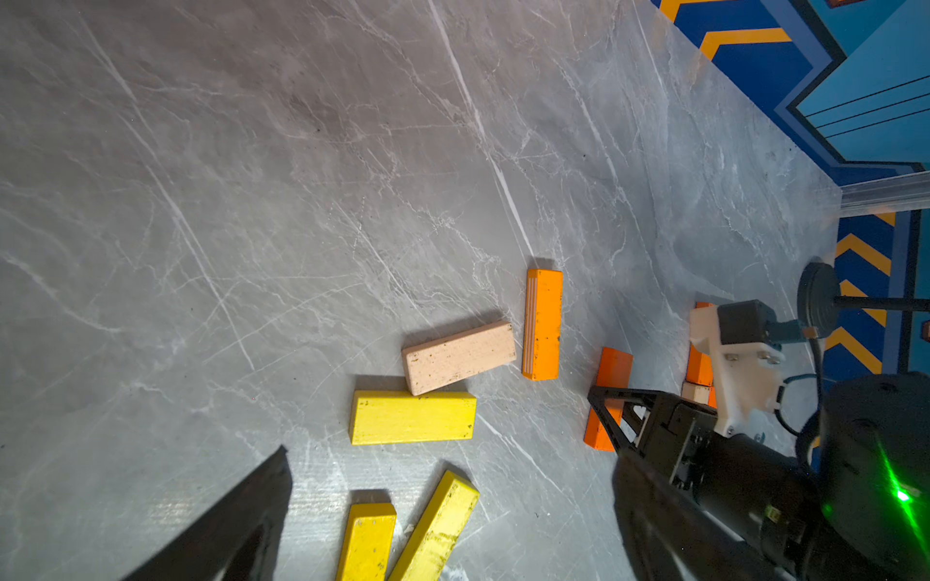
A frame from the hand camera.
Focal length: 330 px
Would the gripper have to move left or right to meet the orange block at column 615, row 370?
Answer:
right
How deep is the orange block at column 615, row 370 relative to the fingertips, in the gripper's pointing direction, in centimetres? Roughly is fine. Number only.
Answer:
19
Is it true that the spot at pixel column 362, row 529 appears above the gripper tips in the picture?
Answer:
no
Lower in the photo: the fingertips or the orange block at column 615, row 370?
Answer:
the fingertips
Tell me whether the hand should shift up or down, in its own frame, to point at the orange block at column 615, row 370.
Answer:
down
